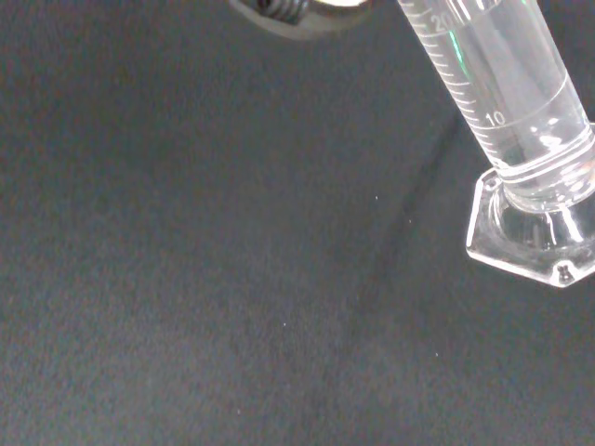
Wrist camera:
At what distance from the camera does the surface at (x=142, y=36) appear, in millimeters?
Roughly 238 mm
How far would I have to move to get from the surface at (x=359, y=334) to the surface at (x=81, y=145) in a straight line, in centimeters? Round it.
Roughly 14 cm
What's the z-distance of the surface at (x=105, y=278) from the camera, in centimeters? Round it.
Roughly 24 cm
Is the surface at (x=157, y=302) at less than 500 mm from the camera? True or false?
True
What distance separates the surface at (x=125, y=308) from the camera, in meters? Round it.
Roughly 0.24 m
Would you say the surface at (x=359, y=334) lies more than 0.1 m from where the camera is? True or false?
True
